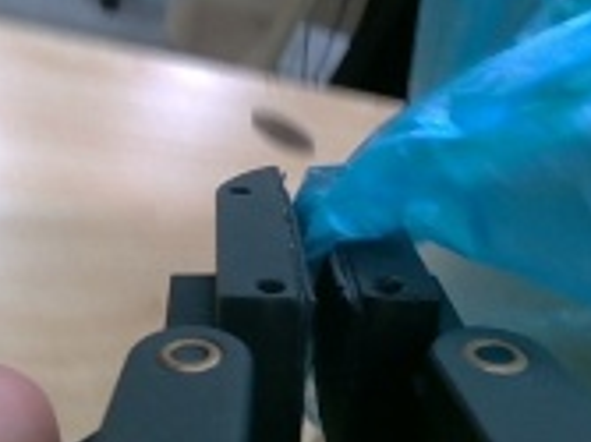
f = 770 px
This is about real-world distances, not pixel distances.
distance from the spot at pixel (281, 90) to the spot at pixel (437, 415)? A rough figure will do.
0.55 metres

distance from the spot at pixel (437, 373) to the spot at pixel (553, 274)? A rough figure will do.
0.03 metres

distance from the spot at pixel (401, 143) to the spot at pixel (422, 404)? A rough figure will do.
0.03 metres

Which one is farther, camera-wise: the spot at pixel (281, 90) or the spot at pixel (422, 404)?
The spot at pixel (281, 90)

